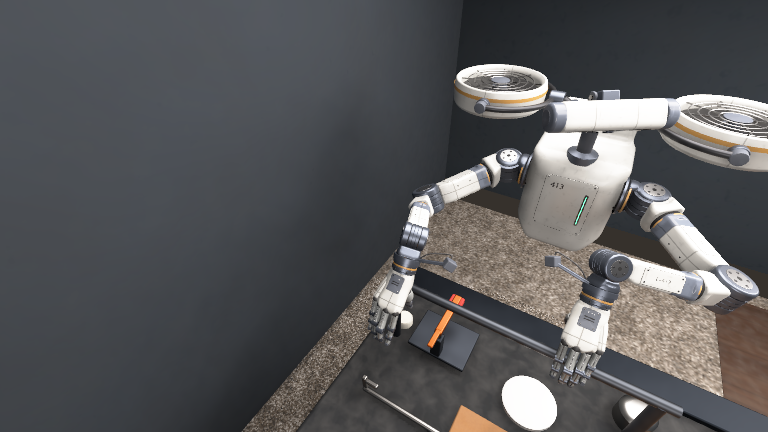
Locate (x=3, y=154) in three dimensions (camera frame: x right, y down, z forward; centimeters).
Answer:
(-68.7, -11.1, 64.2)

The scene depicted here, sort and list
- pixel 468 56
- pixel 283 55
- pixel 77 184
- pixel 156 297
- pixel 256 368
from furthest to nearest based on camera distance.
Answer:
pixel 468 56
pixel 256 368
pixel 283 55
pixel 156 297
pixel 77 184

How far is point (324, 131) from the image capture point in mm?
1383

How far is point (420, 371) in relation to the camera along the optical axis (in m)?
1.036

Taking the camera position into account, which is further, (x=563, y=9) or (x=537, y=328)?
(x=563, y=9)

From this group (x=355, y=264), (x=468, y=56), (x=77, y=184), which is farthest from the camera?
(x=468, y=56)

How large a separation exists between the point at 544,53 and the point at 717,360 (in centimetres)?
189.6

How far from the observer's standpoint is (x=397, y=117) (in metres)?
1.844

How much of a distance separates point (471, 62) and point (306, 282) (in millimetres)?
1869

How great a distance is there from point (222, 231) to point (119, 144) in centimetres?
39.4

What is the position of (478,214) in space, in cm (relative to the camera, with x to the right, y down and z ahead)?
(72.0, -1.1, 271.0)

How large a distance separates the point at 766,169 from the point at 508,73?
2.303 feet

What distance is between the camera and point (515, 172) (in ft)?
3.487

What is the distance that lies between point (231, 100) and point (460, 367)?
0.996 meters

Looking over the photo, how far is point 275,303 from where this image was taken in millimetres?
1472

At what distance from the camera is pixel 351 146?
157.3cm

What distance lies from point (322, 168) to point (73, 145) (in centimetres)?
81.9

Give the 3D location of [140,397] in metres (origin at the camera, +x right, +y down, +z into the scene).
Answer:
(-0.724, 0.540, 1.059)

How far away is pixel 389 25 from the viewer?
1.522 metres

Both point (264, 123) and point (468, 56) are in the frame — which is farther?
point (468, 56)

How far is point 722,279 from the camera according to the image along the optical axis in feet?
2.346

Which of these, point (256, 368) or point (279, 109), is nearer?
point (279, 109)

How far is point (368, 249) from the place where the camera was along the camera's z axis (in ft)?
6.752
